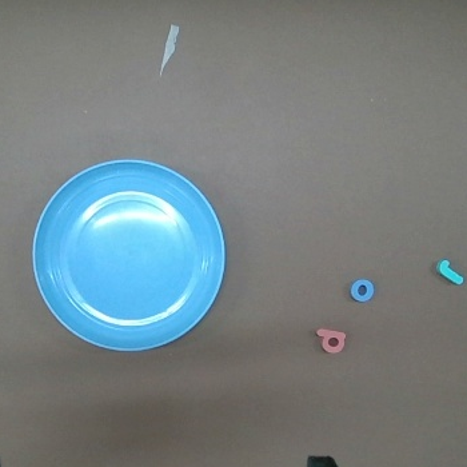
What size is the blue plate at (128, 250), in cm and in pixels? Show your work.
Physical size ≈ 19.8 cm
Edge pixels: (129, 160), (129, 350)
Apparent size = 350 - 160 = 190 px
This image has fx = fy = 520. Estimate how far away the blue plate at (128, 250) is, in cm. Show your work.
Distance = focal length · physical size / apparent size = 520 · 19.8 / 190 = 54.2 cm
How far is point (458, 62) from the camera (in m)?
0.56
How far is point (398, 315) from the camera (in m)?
0.57
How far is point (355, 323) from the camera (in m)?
0.57
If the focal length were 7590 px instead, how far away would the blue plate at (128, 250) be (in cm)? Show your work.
Distance = focal length · physical size / apparent size = 7590 · 19.8 / 190 = 791.0 cm
